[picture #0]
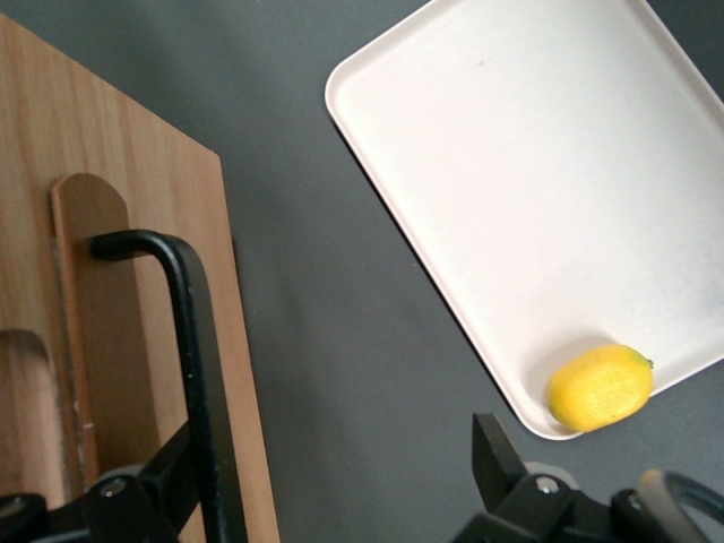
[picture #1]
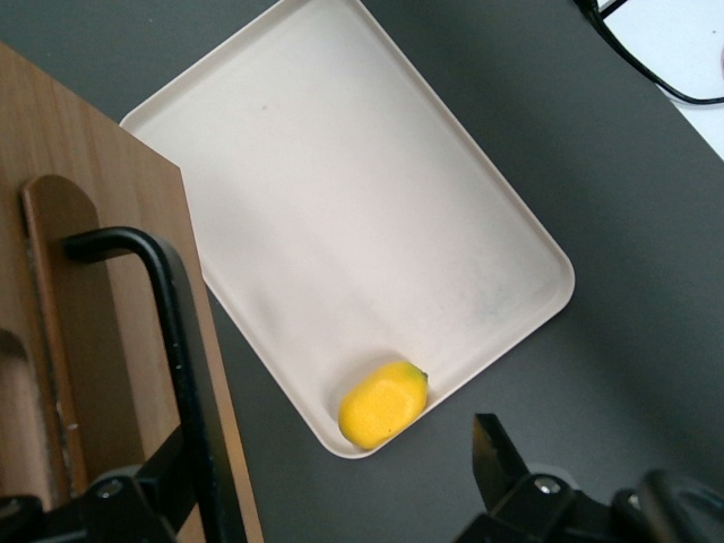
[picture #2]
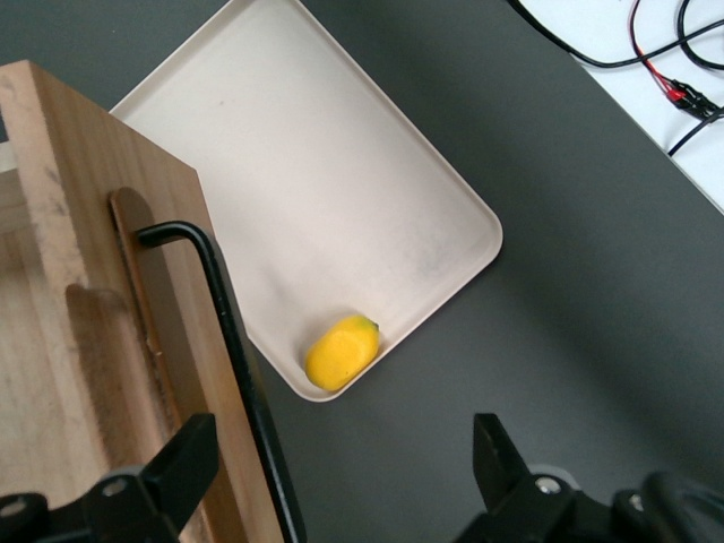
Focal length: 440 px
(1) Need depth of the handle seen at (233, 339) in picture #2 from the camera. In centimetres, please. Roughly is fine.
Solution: about 19 centimeters
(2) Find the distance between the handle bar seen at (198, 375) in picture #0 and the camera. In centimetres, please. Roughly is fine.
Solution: about 13 centimeters
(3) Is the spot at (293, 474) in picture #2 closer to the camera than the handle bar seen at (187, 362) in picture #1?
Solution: no
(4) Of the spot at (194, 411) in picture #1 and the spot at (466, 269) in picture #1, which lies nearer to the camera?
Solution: the spot at (194, 411) in picture #1
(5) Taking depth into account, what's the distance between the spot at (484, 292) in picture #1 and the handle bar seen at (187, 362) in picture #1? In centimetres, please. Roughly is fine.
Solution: about 31 centimeters
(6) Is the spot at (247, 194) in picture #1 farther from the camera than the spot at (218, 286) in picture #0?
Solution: yes
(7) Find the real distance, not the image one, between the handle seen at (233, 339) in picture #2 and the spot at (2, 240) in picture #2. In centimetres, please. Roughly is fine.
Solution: about 16 centimeters
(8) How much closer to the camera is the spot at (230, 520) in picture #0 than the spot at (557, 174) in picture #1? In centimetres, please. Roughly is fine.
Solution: 28 centimeters
